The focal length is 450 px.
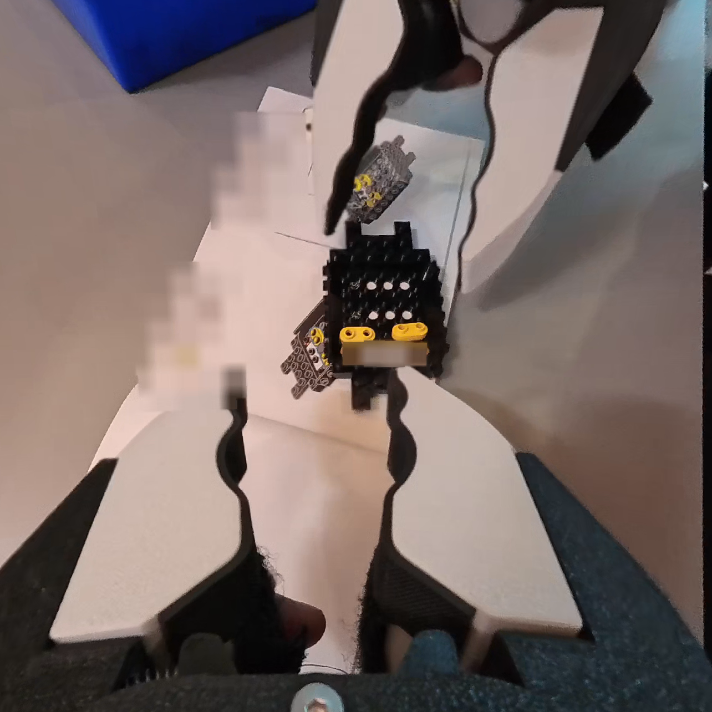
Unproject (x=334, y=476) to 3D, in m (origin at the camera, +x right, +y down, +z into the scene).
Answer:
(-0.011, 0.053, 0.184)

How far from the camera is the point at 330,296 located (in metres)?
0.216

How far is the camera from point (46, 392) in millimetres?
184

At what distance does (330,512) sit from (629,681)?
0.133 meters

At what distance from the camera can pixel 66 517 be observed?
72 millimetres

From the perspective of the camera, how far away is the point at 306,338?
0.209 meters

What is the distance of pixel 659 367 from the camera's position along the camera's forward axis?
8.97 inches

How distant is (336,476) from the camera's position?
184 millimetres

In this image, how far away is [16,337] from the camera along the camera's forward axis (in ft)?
0.634

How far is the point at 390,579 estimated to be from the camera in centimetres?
7.2

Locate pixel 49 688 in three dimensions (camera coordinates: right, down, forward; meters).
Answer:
(-0.039, 0.042, 0.048)

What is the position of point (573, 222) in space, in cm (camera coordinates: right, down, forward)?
(11.3, -6.8, 25.9)

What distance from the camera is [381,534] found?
0.077 meters
